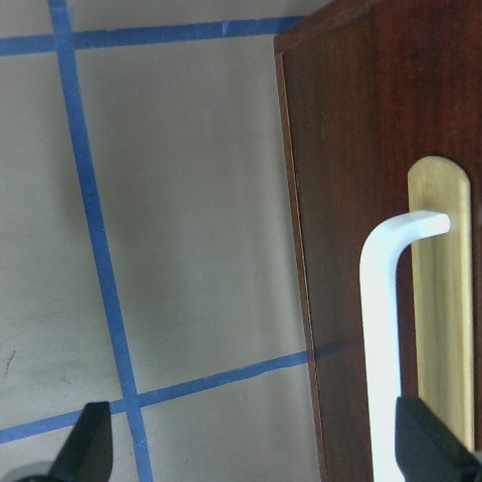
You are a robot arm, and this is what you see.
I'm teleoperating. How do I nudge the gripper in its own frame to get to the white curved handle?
0.054 m to the right, then 0.060 m up, then 0.015 m forward
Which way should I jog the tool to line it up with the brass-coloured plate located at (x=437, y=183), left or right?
right
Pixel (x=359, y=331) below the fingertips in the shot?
no
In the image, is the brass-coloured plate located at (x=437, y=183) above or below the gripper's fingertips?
above
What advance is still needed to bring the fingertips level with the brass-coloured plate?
0.022 m
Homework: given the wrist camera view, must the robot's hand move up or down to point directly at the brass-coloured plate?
up
